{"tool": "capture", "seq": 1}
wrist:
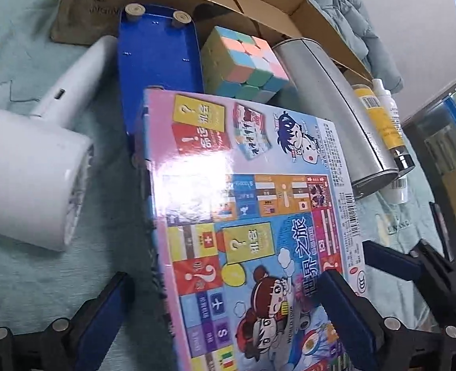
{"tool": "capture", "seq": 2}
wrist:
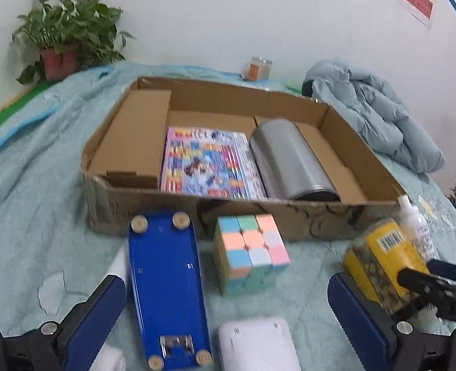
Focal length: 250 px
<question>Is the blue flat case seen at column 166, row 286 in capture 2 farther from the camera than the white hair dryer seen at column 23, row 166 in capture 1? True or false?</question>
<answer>True</answer>
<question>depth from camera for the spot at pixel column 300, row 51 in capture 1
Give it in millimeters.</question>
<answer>226 millimeters</answer>
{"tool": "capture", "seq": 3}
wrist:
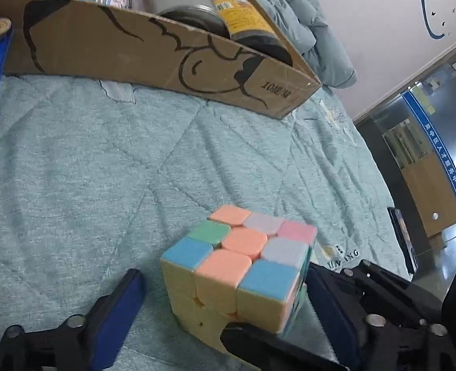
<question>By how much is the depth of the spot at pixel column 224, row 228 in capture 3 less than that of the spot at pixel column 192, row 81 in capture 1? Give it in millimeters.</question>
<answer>50 millimeters</answer>
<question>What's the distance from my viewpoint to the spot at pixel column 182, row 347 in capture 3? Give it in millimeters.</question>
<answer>109 millimeters</answer>
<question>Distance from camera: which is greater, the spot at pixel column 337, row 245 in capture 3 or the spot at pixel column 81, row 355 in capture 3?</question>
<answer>The spot at pixel column 337, row 245 in capture 3</answer>
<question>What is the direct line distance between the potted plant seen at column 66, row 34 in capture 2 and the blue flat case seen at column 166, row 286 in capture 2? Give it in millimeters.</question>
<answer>742 millimeters</answer>
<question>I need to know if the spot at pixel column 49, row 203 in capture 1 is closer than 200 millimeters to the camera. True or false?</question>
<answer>True</answer>
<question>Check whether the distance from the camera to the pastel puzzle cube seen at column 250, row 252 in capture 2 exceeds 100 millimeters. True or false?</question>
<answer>True</answer>
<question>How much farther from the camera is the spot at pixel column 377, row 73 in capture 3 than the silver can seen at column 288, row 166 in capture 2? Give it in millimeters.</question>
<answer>1263 millimeters</answer>
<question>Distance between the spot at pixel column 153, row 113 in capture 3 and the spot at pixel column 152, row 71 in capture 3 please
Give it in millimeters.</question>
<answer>39 millimeters</answer>
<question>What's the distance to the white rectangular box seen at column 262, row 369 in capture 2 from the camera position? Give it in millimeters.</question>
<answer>153 millimeters</answer>
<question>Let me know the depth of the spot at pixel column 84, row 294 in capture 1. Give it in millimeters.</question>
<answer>104 millimeters</answer>
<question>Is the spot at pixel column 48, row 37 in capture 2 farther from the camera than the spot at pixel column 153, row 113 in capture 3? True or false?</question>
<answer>True</answer>
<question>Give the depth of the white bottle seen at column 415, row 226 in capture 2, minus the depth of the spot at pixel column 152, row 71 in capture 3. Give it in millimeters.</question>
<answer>55 millimeters</answer>
